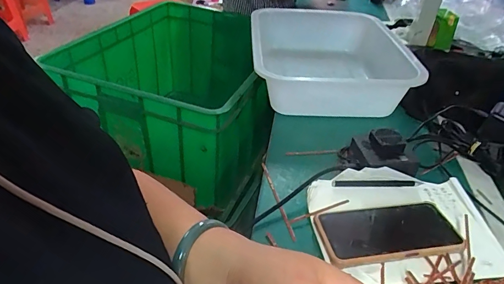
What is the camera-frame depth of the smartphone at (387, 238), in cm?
43.7
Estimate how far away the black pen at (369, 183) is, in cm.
51.4
